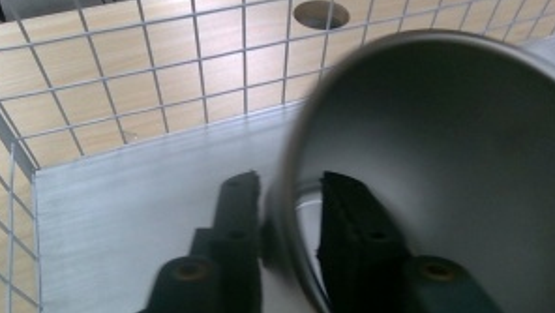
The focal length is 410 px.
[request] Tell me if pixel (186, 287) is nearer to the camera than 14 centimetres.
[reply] yes
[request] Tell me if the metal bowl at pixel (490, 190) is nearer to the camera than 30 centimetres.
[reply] yes
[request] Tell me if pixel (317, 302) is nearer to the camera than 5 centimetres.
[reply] no
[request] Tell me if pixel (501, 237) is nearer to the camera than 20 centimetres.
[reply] yes
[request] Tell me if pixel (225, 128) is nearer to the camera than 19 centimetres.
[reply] no
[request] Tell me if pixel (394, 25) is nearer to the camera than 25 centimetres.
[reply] no
